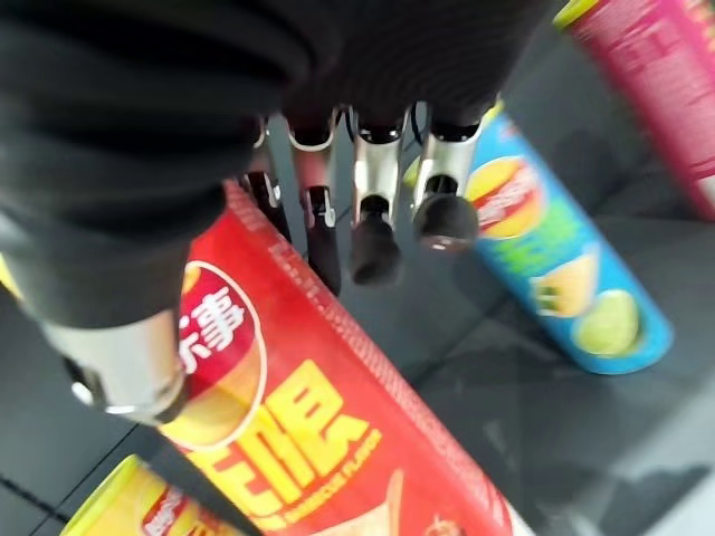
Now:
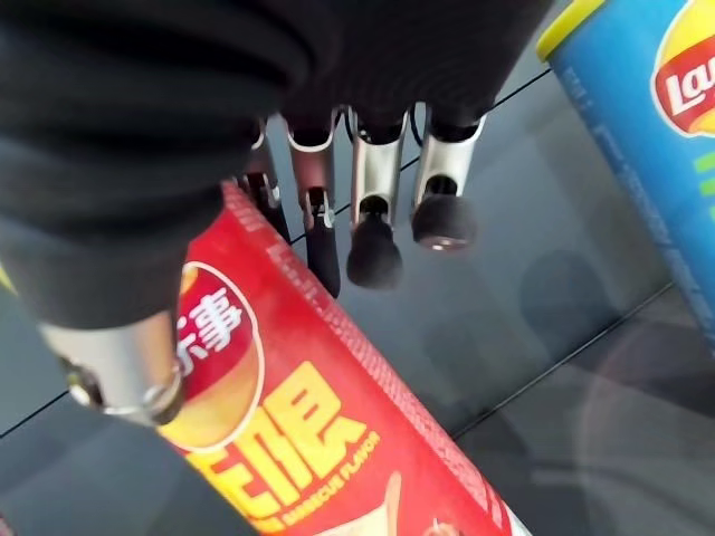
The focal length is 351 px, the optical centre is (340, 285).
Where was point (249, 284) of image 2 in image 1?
moved
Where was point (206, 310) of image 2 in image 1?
moved
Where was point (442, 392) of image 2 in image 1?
[420, 358]
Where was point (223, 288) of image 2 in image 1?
moved
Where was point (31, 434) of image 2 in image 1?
[136, 443]
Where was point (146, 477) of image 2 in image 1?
hidden
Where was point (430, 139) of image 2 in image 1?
on the gripper
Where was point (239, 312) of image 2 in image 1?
moved
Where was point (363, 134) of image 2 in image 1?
on the gripper
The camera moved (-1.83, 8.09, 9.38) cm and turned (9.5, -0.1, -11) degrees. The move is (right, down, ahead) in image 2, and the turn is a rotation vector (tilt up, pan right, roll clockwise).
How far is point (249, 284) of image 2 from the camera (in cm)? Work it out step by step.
Match in image 1: it moved, so can't triangulate
Depth by eye ≈ 10.1 cm
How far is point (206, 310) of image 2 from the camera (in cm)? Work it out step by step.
Match in image 1: it moved, so can't triangulate
Depth by eye ≈ 9.7 cm
